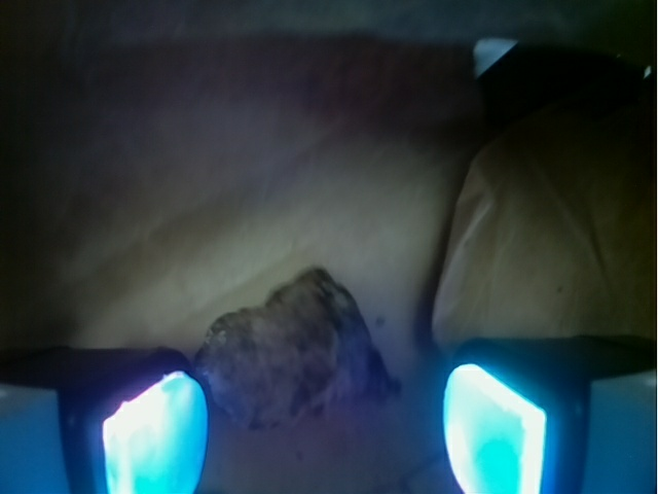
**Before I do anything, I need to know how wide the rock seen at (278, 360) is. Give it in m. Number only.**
0.040

